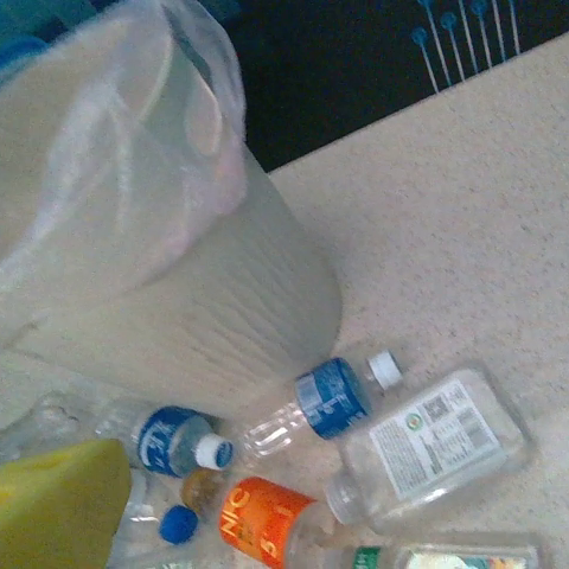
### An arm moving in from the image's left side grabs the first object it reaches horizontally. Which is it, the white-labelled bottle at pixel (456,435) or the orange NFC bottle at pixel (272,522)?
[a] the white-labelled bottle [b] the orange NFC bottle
b

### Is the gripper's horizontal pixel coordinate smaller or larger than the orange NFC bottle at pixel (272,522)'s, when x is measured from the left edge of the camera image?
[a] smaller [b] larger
b

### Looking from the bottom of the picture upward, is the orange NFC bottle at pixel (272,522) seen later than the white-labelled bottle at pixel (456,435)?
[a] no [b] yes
a

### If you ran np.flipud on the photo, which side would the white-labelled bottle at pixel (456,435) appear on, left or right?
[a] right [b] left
a

